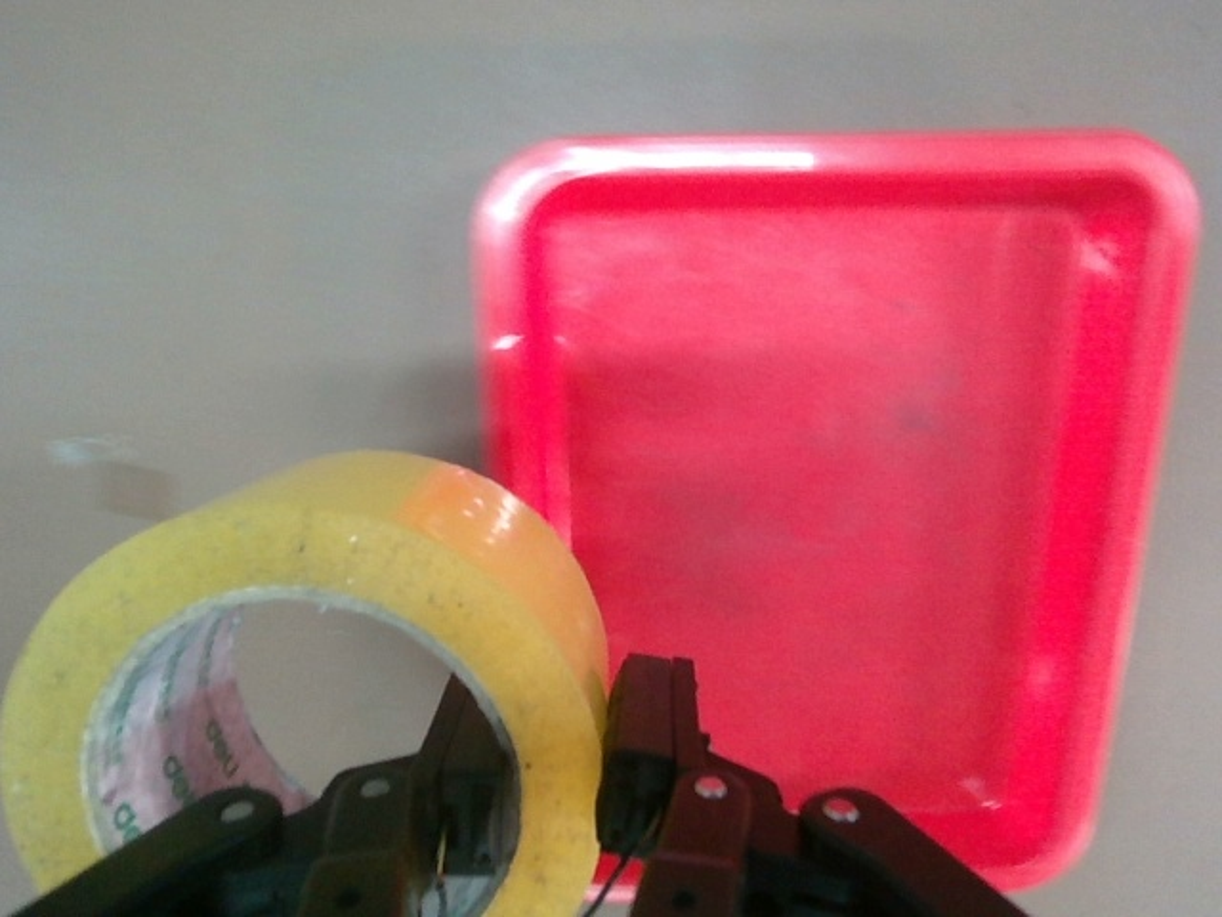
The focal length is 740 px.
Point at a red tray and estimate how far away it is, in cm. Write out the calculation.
Location: (841, 461)
Opposite edges: (486, 410), (1146, 526)
Size in the image = sqrt((1146 - 486)**2 + (526 - 410)**2) = 670 px
Real size ~ 27.2 cm
Depth = focal length * real size / size in the image = 740 * 27.2 / 670 = 30.0 cm
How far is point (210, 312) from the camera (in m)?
0.30
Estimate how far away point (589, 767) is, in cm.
12.5
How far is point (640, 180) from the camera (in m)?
0.28
